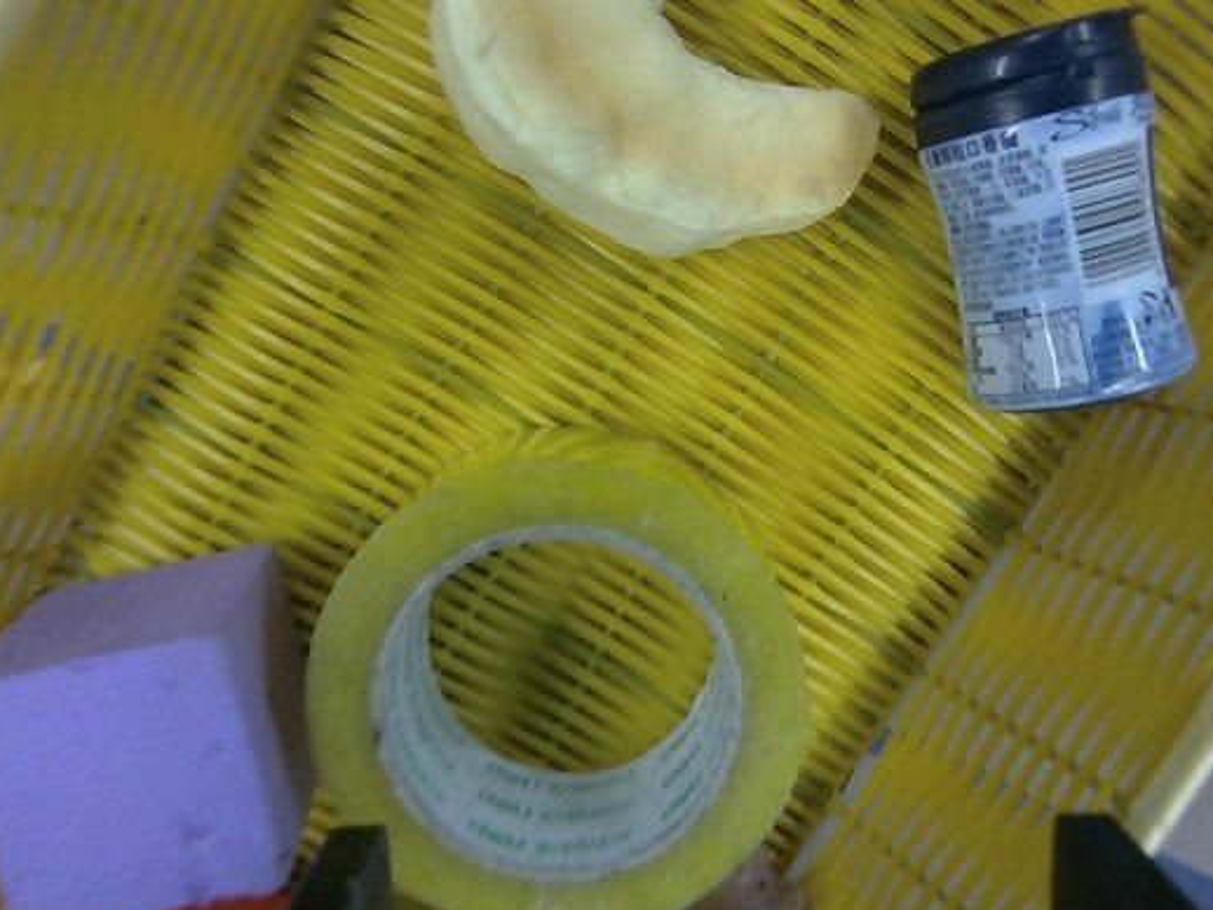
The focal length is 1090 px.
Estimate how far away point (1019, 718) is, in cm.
25.1
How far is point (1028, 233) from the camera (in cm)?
22.6
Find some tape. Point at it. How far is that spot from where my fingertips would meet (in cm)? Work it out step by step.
Where the fingertips would meet: pixel (714, 846), depth: about 16.0 cm
Tape: pixel (526, 850), depth: about 25.1 cm
Forward = object depth - fingertip depth = 25.1 - 16.0 = 9.1 cm
Right of the fingertips: about -3.6 cm
Down from the fingertips: about 3.3 cm
Straight-line distance = sqrt(forward^2 + right^2 + down^2) = sqrt(9.1^2 + (-3.6)^2 + 3.3^2) = 10.3 cm
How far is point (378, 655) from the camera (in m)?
0.239
